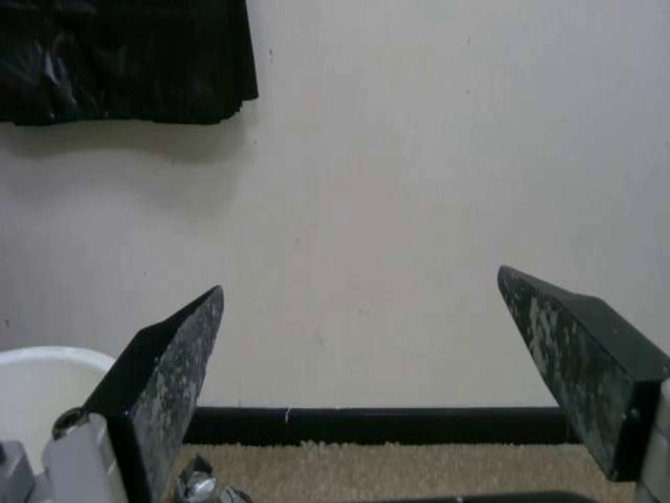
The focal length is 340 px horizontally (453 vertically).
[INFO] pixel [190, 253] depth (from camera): 47.2 cm
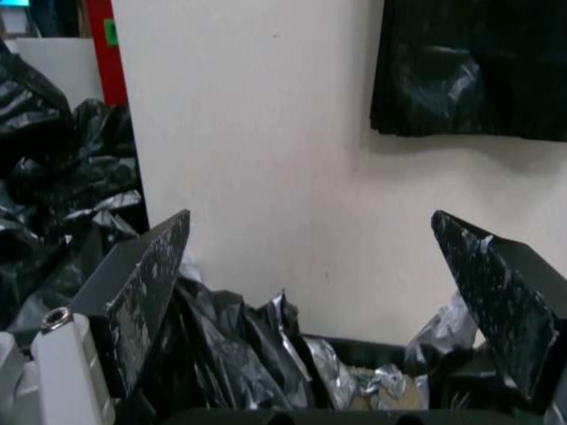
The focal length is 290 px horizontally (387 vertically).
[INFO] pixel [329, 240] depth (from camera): 54.6 cm
